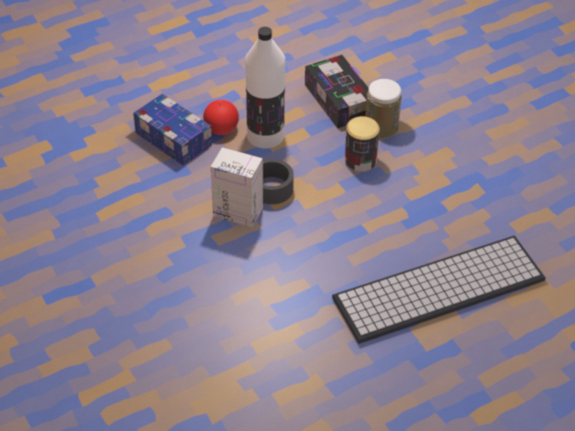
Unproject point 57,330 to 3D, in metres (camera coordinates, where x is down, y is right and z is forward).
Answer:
(0.233, -0.466, 2.492)

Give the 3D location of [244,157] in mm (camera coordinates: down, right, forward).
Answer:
(-123, -91, 2614)

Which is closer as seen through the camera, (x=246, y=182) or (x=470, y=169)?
(x=246, y=182)

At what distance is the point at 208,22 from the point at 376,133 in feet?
2.201

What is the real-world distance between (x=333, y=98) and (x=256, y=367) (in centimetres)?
75.1

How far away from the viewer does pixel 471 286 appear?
2.559m

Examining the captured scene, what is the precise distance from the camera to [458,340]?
2.484 meters

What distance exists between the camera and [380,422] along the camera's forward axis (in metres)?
2.348

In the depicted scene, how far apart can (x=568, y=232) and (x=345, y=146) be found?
0.531 m

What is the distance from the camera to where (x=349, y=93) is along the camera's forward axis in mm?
2897

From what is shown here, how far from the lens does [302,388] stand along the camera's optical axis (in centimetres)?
239.9

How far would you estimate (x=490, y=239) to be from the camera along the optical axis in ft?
8.760

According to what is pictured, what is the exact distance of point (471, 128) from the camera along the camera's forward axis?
9.541 feet

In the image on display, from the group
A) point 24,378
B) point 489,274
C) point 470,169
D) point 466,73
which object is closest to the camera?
point 24,378

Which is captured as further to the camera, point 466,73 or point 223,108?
point 466,73

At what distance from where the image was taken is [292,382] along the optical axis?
7.905 feet

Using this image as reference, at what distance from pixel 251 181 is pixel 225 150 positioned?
0.327 ft
